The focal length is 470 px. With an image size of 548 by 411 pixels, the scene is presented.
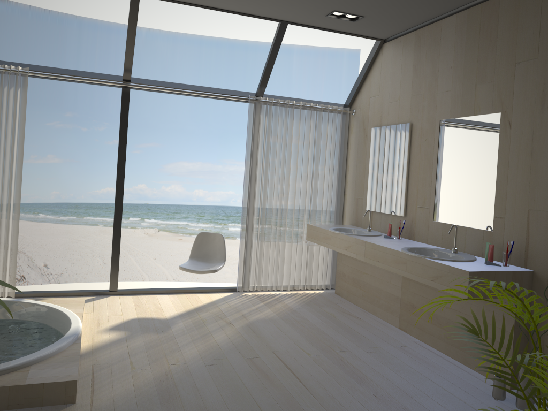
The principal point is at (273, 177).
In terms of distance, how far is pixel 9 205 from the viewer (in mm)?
4218

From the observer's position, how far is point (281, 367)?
3.18 m

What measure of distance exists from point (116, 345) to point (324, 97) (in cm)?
1296

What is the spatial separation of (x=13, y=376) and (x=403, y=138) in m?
3.56

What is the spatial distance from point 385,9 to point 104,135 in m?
11.9

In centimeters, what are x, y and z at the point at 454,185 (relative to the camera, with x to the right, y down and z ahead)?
(146, 7, 384)

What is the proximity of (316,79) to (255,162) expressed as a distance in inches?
431

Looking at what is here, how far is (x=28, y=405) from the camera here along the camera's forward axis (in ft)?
8.06

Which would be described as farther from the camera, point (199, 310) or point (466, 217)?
point (199, 310)

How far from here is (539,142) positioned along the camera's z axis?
122 inches

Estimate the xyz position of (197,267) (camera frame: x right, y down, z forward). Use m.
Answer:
(-0.71, 0.84, 4.42)

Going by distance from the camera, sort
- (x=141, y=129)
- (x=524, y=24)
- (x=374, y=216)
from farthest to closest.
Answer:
(x=141, y=129) → (x=374, y=216) → (x=524, y=24)

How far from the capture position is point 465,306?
3.46m

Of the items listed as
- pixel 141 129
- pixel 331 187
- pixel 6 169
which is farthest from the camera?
pixel 141 129

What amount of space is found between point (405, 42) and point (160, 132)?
11299mm

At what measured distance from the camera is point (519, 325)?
3068mm

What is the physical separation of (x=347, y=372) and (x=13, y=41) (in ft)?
44.0

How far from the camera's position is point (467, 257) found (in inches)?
134

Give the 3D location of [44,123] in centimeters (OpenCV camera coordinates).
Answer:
(-655, -152, 1350)

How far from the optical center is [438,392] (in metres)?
2.96

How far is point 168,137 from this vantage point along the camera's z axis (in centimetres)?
1486

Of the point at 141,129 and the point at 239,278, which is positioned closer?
the point at 239,278

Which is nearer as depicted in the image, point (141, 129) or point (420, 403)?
point (420, 403)
